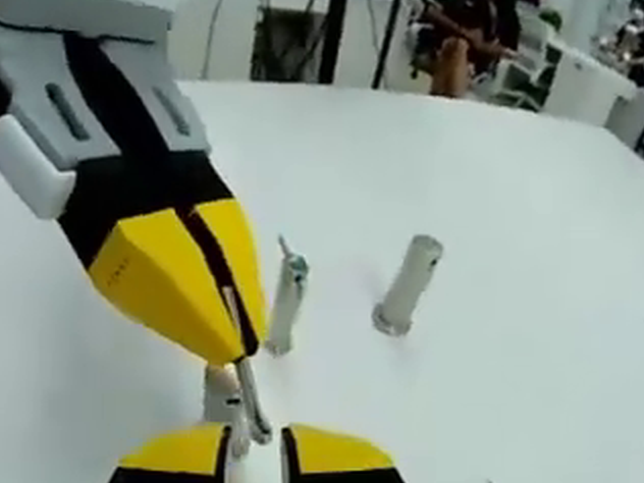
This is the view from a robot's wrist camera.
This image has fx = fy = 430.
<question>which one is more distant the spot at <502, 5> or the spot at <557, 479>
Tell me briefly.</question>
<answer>That's the spot at <502, 5>.</answer>
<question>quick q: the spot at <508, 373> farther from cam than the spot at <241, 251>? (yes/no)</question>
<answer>yes</answer>
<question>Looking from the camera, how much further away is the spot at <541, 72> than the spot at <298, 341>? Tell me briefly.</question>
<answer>Just about 2941 millimetres.</answer>
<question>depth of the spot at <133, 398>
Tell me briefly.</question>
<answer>It's roughly 191 millimetres from the lens.</answer>
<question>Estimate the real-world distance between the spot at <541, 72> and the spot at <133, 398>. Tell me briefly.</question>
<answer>~3915 millimetres</answer>
